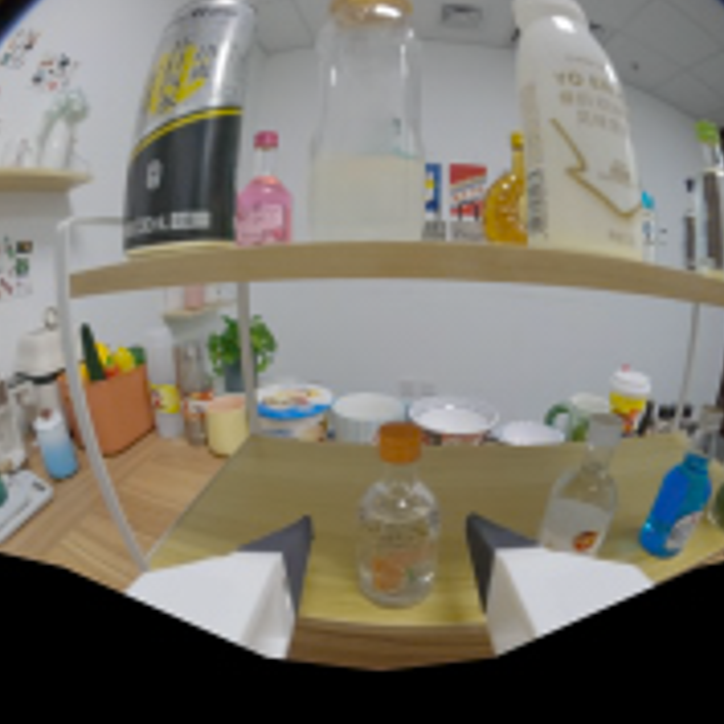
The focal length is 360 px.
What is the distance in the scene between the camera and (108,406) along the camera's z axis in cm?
52.4

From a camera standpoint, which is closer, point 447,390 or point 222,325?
point 222,325

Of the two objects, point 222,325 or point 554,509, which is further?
point 222,325

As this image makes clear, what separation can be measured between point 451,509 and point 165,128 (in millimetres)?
275

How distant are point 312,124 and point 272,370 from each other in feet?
4.860

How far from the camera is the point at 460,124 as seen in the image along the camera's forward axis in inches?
63.76

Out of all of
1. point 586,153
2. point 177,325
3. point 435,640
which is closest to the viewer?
point 586,153

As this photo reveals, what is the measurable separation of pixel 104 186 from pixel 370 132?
116.0 cm

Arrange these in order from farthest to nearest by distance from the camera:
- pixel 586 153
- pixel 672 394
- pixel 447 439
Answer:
pixel 672 394, pixel 447 439, pixel 586 153

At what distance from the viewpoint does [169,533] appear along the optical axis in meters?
0.194

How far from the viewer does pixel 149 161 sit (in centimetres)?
10.7

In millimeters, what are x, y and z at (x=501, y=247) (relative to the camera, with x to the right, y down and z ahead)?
(39, -32, 91)

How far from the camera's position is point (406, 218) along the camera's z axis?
4.65 inches

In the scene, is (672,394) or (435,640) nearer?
(435,640)

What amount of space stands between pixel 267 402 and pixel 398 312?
145.1cm

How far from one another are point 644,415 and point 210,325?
5.436ft

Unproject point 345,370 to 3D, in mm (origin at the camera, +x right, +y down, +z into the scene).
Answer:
(-95, 48, 2048)

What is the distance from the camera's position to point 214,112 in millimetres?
111

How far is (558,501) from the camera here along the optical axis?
14.5 centimetres

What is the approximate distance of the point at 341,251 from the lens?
0.317 feet

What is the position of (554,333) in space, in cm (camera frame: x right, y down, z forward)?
(110.4, -15.9, 184.6)

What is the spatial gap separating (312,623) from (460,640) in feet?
0.655

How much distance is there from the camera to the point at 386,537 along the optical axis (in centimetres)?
13.8
